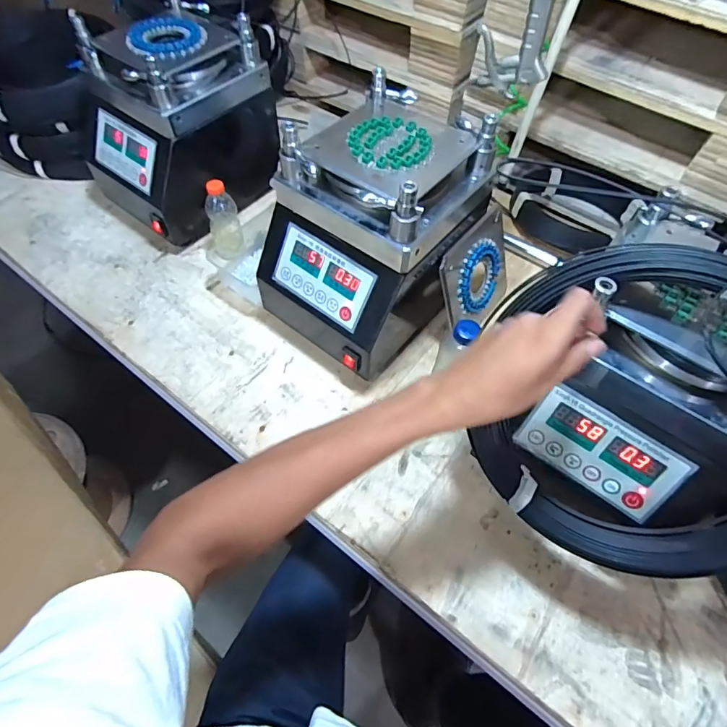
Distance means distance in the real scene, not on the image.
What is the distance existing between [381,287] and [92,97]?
0.62 m

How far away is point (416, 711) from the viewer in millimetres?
1040

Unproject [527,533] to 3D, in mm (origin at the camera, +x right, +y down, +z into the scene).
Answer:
(208, 217, 565)

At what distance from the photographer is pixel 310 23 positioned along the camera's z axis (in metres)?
1.17

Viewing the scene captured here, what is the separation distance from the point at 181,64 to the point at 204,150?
0.15 m

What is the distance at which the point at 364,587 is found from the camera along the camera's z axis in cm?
102.5

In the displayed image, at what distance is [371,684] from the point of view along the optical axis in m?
1.11

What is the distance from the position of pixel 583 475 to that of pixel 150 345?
0.65 m

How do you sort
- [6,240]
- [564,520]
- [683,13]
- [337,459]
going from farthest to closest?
[6,240]
[683,13]
[564,520]
[337,459]

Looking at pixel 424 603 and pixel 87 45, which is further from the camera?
pixel 87 45

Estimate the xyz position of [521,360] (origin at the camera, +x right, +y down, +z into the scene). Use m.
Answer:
(0.125, -0.002, 0.350)

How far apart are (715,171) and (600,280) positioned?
610 mm

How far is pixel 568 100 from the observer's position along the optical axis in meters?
1.00

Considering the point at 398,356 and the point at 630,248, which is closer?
the point at 630,248

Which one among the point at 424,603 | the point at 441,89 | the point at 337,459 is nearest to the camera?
the point at 337,459

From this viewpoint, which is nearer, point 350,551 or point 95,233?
point 350,551

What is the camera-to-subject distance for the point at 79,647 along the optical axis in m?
0.24

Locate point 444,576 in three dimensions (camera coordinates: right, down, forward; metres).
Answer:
(0.099, 0.259, 0.540)

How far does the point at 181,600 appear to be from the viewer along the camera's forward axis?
0.28 m

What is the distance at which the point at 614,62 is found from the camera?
79.6 cm

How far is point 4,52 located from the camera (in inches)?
35.41

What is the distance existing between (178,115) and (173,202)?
0.507 ft

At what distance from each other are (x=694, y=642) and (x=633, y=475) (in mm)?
233
